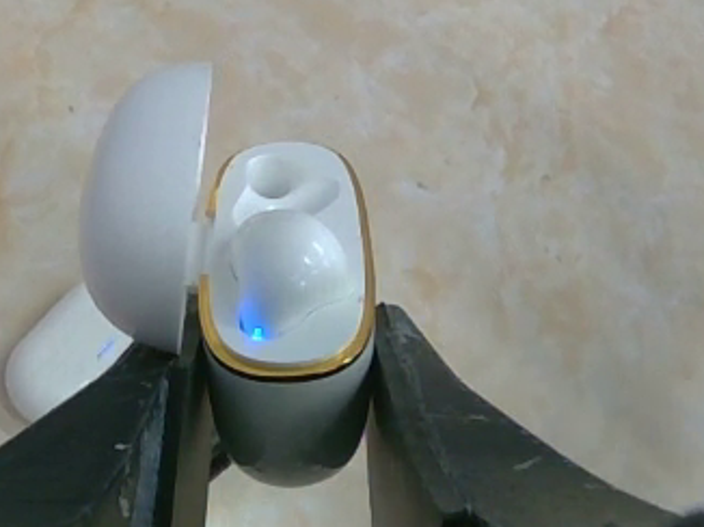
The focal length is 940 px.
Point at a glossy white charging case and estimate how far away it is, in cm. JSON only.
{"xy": [266, 255], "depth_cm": 11.6}
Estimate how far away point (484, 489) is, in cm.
7.6
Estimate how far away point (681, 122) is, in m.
0.594
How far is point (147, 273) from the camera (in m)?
0.114
